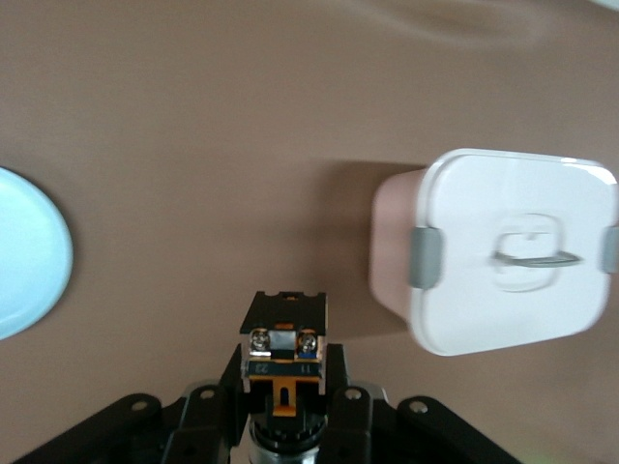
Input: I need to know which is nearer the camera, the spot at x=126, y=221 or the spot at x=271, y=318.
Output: spot at x=271, y=318
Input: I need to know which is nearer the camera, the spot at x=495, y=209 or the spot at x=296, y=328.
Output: spot at x=296, y=328
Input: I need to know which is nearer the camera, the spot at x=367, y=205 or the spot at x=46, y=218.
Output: spot at x=46, y=218
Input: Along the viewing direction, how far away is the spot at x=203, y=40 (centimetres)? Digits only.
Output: 43.0
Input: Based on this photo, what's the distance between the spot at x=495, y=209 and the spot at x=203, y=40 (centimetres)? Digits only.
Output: 38.8
